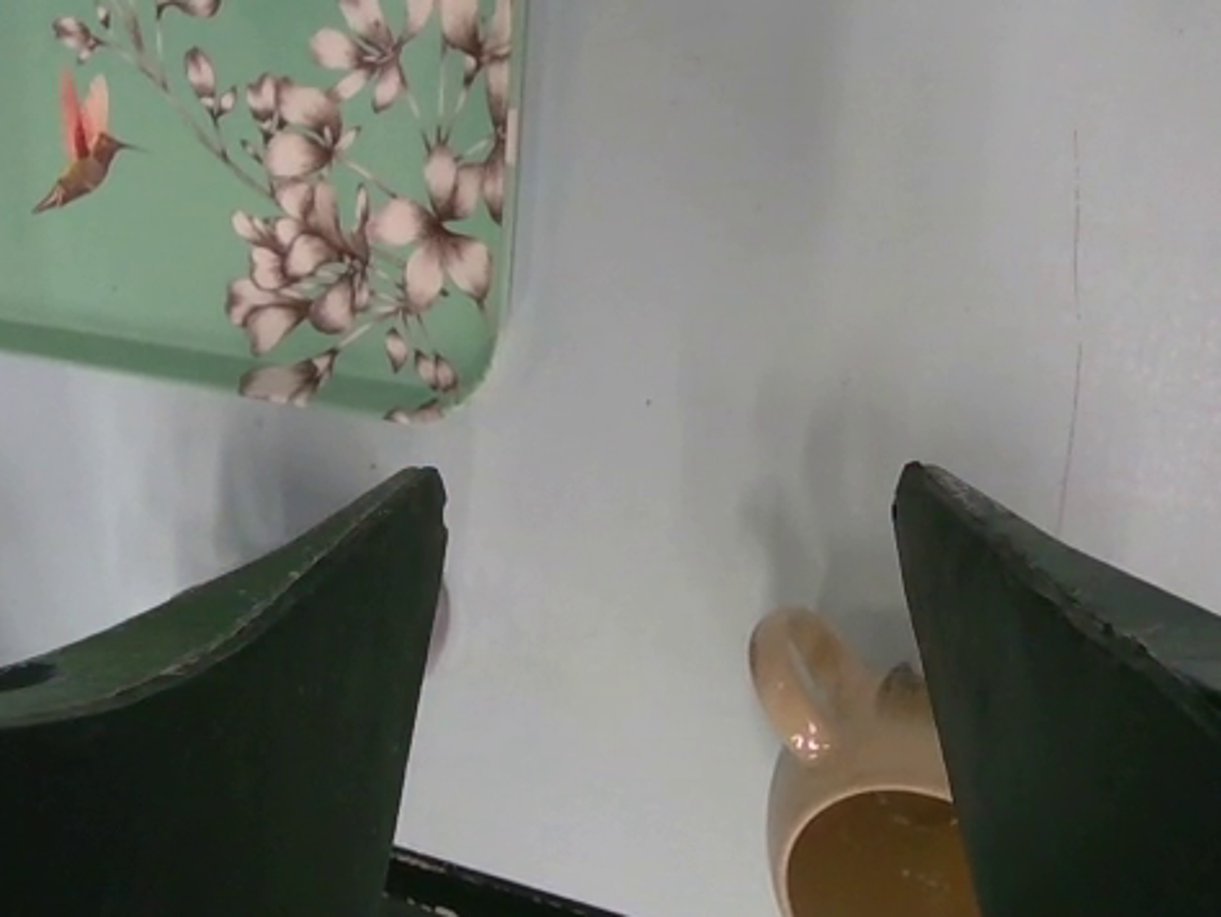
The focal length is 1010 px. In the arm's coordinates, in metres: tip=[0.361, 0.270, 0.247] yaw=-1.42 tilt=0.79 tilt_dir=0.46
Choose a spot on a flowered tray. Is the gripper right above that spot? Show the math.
Flowered tray: at (99, 6)
Going straight down, the gripper lands at: (860, 329)
Offset right in the picture ≈ -0.316 m
Offset up in the picture ≈ 0.131 m
Picture right, in the arm's axes = (cos(yaw), sin(yaw)) = (cos(-1.42), sin(-1.42)) = (0.150, -0.989)
Picture up, in the arm's axes = (-sin(yaw), cos(yaw)) = (0.989, 0.150)
Move = offset right * picture right + offset up * picture up = -0.316 * (0.150, -0.989) + 0.131 * (0.989, 0.150) = (0.082, 0.332) m
Target = tip + move = (0.361, 0.270) + (0.082, 0.332) = (0.443, 0.602) m
Distance to move = sqrt(0.082^2 + 0.332^2) = 0.342 m
Lined up (within 0.02 m)? 0.342 >= 0.02, so no
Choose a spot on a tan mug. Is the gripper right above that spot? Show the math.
Tan mug: at (874, 884)
Going straight down, the gripper lands at: (860, 329)
Offset right in the picture ≈ 0.014 m
Offset up in the picture ≈ -0.190 m
Picture right, in the arm's axes = (cos(yaw), sin(yaw)) = (cos(-1.42), sin(-1.42)) = (0.150, -0.989)
Picture up, in the arm's axes = (-sin(yaw), cos(yaw)) = (0.989, 0.150)
Move = offset right * picture right + offset up * picture up = 0.014 * (0.150, -0.989) + (-0.190) * (0.989, 0.150) = (-0.186, -0.042) m
Target = tip + move = (0.361, 0.270) + (-0.186, -0.042) = (0.175, 0.228) m
Distance to move = sqrt((-0.186)^2 + (-0.042)^2) = 0.191 m
Lined up (within 0.02 m)? 0.191 >= 0.02, so no
